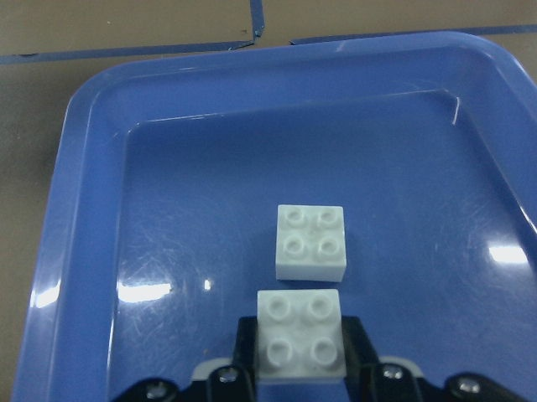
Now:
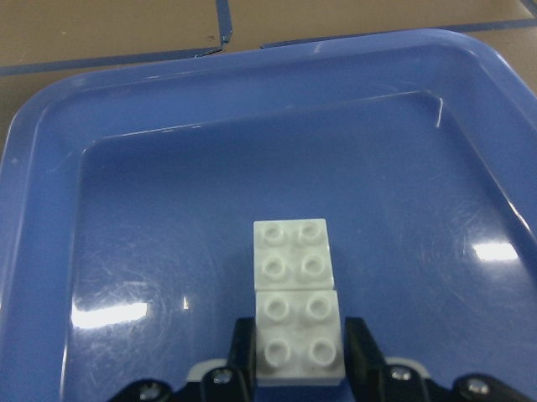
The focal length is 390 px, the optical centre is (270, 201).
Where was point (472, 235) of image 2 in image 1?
[479, 225]
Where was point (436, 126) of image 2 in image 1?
[452, 124]
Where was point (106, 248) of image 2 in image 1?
[148, 219]
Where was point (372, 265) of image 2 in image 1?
[384, 246]
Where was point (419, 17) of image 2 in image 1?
[443, 18]
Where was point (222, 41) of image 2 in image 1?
[255, 35]
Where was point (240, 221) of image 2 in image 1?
[267, 201]
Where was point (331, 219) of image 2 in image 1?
[349, 204]
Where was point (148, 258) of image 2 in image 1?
[184, 229]
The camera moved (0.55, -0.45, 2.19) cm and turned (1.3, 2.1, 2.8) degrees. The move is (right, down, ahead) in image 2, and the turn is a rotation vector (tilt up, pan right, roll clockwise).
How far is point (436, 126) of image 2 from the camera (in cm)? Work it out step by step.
Same point in image 1: (452, 124)
Lens distortion: small
Corrected for the turn = (452, 124) rotated by (-1.3, -2.1, -2.8) degrees = (430, 126)
Parallax in x = 430 - 436 = -6 px, too small to triangulate
Estimated depth ≈ 23.1 cm
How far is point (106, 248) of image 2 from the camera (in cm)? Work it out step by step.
Same point in image 1: (148, 219)
Lens distortion: small
Corrected for the turn = (148, 219) rotated by (-1.3, -2.1, -2.8) degrees = (133, 235)
Parallax in x = 133 - 106 = 27 px
Pixels from centre = 133 - 270 = -137 px
Depth = (focal length · move right - pixels from centre · move ahead) / parallax = (390 · 0.55 - (-137) · 2.19) / 27 = (214.5 - (-300.03)) / 27 = 514.53 / 27 = 19.1 cm
